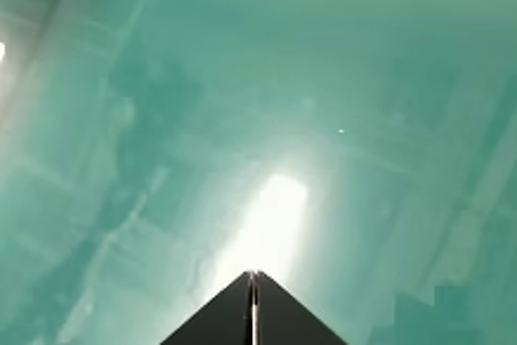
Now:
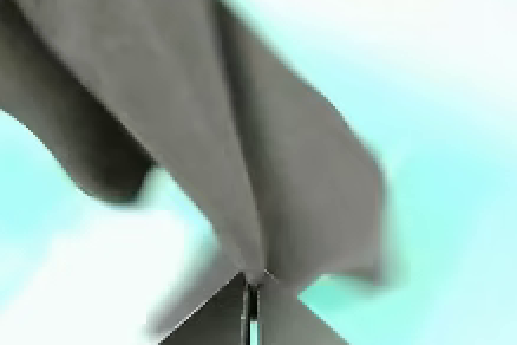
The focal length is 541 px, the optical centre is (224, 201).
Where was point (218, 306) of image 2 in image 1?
on the gripper
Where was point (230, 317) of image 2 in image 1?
on the gripper
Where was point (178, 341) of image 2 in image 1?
on the gripper
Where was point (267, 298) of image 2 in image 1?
on the gripper
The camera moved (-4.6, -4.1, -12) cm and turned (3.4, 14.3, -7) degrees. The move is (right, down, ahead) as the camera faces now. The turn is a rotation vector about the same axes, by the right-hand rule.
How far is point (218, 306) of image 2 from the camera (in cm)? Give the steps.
Same point in image 1: it moves with the camera, so can't triangulate
Depth by eye ≈ 13.7 cm
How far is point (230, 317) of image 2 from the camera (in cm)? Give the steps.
Same point in image 1: it moves with the camera, so can't triangulate
Depth by eye ≈ 13.0 cm
